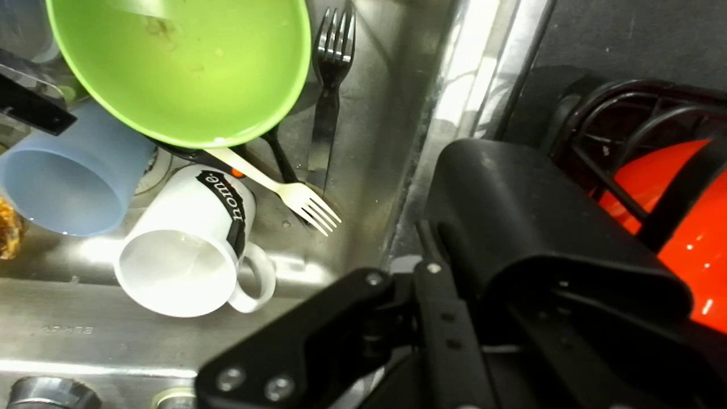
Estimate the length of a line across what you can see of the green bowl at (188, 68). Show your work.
True span ~ 13.8 cm
Opposite edges: (74, 74), (306, 74)
Apparent span = 306 - 74 = 232 px
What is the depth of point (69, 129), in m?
0.30
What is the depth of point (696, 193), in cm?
12.6
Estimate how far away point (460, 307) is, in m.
0.10
